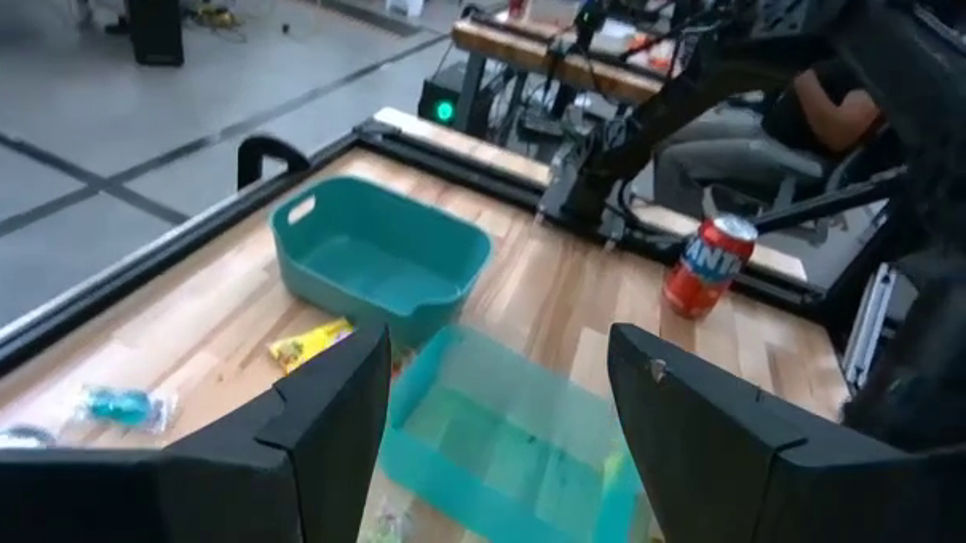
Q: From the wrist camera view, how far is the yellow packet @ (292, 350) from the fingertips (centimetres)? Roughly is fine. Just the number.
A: 38
